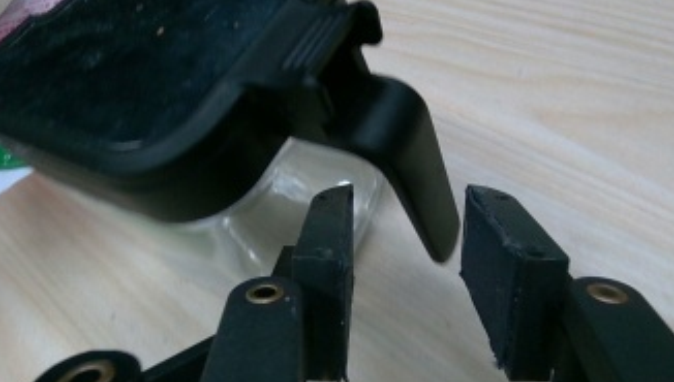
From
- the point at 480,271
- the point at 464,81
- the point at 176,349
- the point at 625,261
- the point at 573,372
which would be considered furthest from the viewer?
the point at 464,81

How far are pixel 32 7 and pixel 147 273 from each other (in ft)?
0.554

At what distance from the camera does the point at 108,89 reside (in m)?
0.092

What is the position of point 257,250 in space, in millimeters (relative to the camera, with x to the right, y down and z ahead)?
(-29, 22, 168)

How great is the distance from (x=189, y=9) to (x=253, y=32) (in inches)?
0.80

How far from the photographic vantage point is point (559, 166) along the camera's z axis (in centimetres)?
15.6

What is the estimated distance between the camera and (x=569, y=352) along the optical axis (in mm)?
68

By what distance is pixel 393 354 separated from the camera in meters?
0.136

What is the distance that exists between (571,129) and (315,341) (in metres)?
0.137

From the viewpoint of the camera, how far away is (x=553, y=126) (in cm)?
16.5

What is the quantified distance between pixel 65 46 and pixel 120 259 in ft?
0.333

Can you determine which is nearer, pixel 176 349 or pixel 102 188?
pixel 102 188

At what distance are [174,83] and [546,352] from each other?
0.083 metres

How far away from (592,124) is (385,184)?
3.18 inches

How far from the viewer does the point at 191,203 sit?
89 mm

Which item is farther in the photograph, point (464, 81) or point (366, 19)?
point (464, 81)

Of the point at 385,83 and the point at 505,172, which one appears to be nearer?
the point at 385,83

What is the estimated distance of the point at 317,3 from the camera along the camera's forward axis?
0.093 meters

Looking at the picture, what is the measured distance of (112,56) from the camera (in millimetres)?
98

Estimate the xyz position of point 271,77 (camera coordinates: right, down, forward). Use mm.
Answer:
(-12, -21, 82)

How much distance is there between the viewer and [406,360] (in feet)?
0.439

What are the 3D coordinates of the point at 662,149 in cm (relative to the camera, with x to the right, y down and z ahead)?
(11.5, -1.5, 14.9)

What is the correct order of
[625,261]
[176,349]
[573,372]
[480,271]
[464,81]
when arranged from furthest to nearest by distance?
[464,81]
[176,349]
[625,261]
[480,271]
[573,372]
